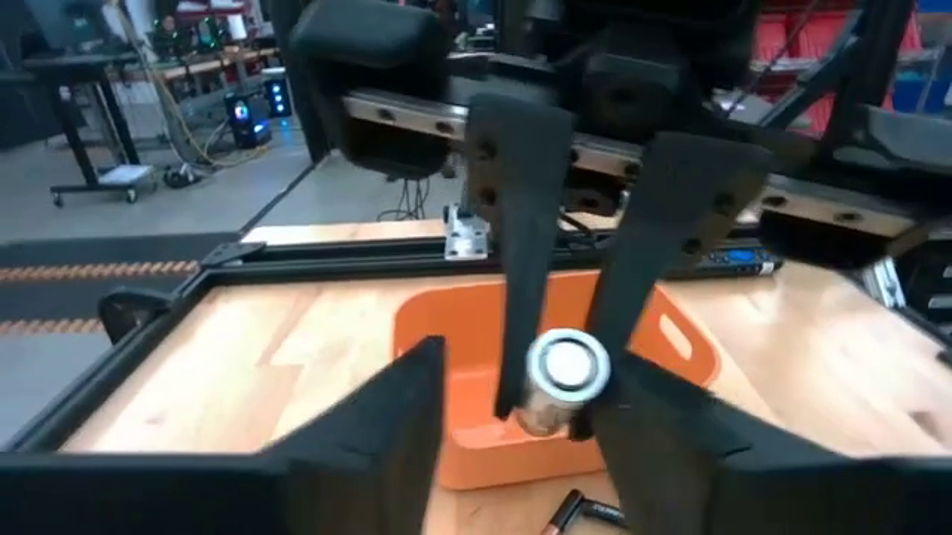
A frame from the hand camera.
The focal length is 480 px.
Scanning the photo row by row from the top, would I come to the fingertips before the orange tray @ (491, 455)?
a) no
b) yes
b
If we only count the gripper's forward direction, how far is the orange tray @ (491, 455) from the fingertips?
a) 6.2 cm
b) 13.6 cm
b
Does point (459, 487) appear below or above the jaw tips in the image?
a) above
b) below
b
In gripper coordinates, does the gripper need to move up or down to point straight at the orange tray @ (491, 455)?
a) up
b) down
b
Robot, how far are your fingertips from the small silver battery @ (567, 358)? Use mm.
12 mm.
